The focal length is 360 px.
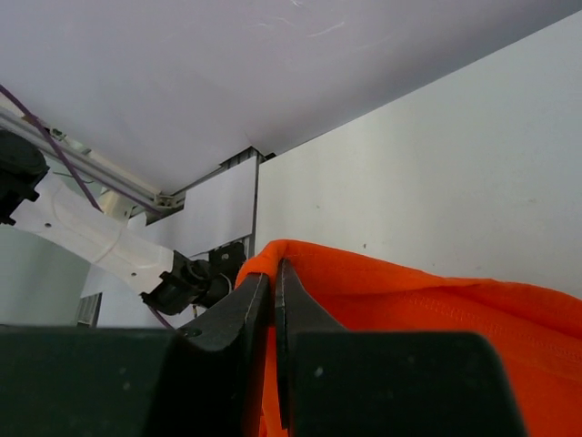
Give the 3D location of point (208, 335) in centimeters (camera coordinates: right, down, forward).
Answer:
(-1.6, 2.2, 6.9)

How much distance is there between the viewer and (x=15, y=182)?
15.32 inches

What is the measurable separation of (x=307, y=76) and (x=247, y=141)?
0.656ft

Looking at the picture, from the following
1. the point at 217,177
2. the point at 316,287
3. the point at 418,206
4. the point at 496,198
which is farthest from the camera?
the point at 217,177

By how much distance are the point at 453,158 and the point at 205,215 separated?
0.506 metres

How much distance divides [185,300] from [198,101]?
1.210 feet

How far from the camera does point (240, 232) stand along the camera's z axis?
0.683m

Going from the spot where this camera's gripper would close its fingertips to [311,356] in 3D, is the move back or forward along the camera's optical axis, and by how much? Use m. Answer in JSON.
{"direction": "back", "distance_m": 0.118}

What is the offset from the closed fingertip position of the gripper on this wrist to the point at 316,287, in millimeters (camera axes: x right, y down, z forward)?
(19, 16, 33)

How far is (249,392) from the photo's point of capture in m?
0.062

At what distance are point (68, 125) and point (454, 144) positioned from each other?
0.707 metres

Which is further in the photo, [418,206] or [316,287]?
[418,206]

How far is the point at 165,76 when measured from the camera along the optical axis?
61.8 centimetres

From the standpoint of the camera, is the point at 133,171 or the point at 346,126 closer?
the point at 346,126

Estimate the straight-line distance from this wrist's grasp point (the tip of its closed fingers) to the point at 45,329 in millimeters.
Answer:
117

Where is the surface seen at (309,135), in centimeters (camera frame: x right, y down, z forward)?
(3.8, -18.4, 74.1)

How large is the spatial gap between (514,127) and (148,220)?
80.6 cm

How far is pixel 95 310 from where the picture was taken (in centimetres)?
88.4

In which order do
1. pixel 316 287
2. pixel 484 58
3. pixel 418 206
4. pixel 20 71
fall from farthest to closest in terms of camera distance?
pixel 20 71, pixel 484 58, pixel 418 206, pixel 316 287

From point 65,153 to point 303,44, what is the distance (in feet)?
1.744

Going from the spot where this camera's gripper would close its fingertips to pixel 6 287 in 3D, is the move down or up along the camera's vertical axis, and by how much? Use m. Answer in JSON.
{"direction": "down", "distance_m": 0.185}

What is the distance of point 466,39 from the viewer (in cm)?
55.6

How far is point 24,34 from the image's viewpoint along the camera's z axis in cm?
54.9

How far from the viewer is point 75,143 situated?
0.743 meters

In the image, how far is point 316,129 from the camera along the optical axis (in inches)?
28.69

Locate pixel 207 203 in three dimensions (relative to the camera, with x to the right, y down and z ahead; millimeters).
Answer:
(-185, -45, 790)

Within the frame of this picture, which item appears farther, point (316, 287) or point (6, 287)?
point (6, 287)
